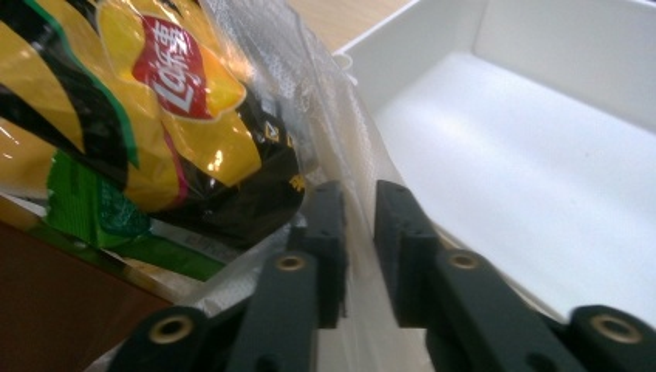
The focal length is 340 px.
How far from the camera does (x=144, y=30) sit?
0.092 metres

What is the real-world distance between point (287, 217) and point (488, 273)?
0.209 ft

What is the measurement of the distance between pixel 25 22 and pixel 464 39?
0.338 m

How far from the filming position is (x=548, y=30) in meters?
0.278

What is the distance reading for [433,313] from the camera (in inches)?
2.85

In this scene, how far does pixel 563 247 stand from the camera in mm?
224

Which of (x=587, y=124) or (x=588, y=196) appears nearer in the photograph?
(x=588, y=196)

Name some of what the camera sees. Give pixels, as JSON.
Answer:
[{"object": "film", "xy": [341, 140]}]

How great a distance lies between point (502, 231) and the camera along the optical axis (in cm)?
23.3

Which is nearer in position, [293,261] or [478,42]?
[293,261]

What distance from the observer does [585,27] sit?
0.258 meters

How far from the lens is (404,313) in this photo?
0.080m

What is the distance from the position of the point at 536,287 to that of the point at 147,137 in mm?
230

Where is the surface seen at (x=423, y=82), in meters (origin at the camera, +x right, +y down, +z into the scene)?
(0.091, -0.098, 0.319)

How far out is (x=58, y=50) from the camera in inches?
3.12

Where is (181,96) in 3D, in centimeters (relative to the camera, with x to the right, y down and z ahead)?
(-4.1, -2.5, 9.5)

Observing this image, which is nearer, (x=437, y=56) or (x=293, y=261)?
(x=293, y=261)

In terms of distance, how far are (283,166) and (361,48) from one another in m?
0.176
